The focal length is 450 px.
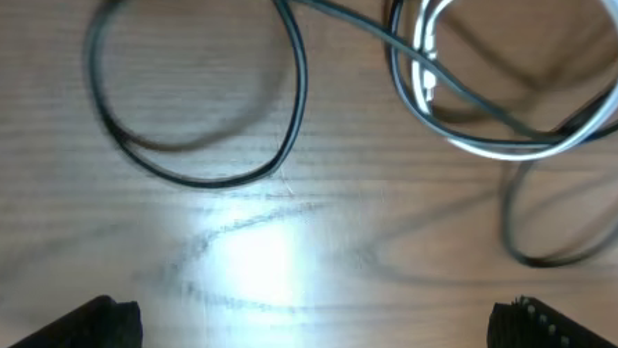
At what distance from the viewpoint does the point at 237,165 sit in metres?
0.22

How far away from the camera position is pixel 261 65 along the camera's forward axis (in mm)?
206

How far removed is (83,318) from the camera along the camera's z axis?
0.274 feet

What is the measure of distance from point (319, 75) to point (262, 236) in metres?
0.09

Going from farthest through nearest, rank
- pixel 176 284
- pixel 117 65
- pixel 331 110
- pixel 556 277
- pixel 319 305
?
pixel 556 277 > pixel 319 305 > pixel 176 284 > pixel 331 110 > pixel 117 65

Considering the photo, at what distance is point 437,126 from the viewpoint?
237 mm

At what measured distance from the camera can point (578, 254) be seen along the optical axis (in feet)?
1.01

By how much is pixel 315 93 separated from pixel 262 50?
33mm

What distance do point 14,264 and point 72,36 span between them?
114mm

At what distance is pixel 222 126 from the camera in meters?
0.21

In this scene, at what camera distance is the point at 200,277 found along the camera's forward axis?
0.804ft

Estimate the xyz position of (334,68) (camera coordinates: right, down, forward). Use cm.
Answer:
(1.2, -5.0, 21.4)

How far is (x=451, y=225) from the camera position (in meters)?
0.27

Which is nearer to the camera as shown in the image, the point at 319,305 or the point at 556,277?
the point at 319,305

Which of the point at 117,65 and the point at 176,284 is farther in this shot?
the point at 176,284

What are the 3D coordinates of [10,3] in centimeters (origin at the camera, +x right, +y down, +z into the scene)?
(-11.5, -6.6, 17.3)

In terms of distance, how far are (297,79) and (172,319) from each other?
14.9cm

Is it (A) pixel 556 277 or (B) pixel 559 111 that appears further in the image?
(A) pixel 556 277

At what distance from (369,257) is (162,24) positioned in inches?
6.57

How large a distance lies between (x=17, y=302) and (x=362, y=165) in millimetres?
187

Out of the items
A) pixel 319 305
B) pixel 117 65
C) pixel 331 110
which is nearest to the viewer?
pixel 117 65

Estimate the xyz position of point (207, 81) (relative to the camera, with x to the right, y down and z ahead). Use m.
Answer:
(-0.046, -0.042, 0.203)

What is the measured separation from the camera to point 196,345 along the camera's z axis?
264 mm
